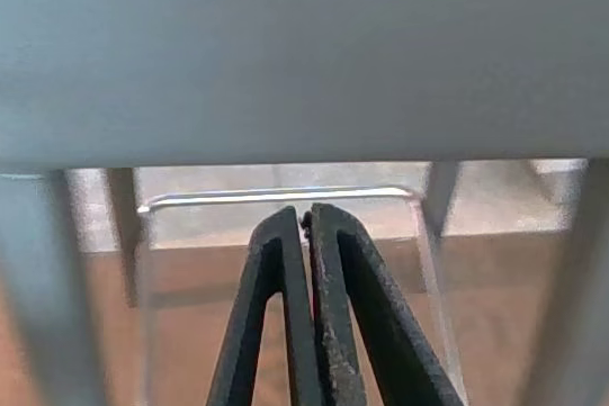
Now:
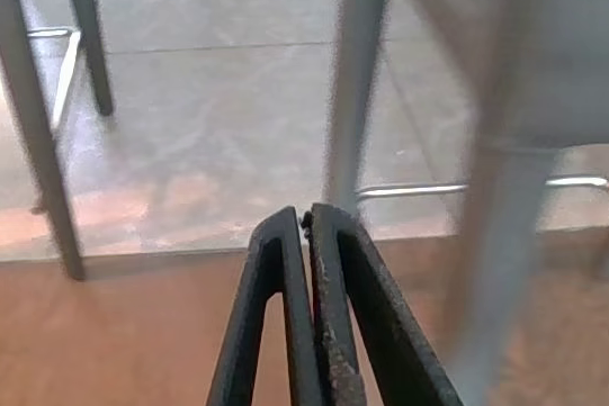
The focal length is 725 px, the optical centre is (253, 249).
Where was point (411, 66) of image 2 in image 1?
hidden
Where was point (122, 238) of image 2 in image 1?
out of view
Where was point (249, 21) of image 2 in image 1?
hidden
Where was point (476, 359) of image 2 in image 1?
[63, 381]
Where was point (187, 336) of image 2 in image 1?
out of view
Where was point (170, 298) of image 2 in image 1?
out of view
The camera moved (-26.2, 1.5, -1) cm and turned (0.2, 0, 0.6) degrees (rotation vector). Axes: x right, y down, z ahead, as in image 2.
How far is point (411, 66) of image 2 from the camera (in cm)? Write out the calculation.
Match in image 1: hidden, so can't triangulate
Depth by eye: about 144.0 cm
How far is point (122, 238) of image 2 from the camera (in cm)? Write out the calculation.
Match in image 1: out of view, so can't triangulate
Depth by eye: about 109.7 cm
